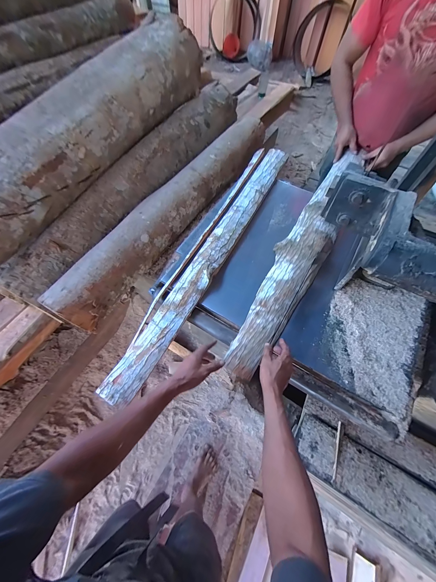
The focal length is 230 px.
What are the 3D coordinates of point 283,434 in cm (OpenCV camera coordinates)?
(11.9, 25.9, 42.1)

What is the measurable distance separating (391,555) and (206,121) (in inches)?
82.77

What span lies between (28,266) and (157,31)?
935mm

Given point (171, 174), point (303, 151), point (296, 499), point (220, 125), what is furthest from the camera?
point (303, 151)

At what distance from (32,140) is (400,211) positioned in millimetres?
887

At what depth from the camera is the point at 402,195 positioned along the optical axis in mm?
350

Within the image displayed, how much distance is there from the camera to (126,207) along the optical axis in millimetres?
872

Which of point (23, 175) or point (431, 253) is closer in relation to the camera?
point (431, 253)

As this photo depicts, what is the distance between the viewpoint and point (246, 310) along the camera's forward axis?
70.2 cm

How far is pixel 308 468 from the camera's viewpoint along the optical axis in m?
0.71

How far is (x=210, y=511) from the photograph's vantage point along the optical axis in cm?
107.8

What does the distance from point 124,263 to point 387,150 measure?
3.698 ft

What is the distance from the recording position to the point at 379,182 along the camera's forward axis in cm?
40.9

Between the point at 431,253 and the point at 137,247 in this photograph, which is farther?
the point at 137,247

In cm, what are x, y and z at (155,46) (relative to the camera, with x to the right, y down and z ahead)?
(-22.0, -86.3, 82.5)

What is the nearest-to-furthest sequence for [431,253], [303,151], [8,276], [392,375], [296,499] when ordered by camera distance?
[431,253] → [296,499] → [392,375] → [8,276] → [303,151]

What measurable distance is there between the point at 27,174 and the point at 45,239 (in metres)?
0.19

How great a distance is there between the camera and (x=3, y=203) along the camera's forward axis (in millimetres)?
624

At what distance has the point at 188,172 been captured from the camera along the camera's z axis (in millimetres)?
910

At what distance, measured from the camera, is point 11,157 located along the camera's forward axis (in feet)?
2.06

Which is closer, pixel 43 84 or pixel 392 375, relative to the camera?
pixel 392 375

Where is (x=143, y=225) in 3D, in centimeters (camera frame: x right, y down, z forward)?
(-25.4, -22.3, 79.4)

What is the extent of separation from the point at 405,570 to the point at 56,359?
1.81 m
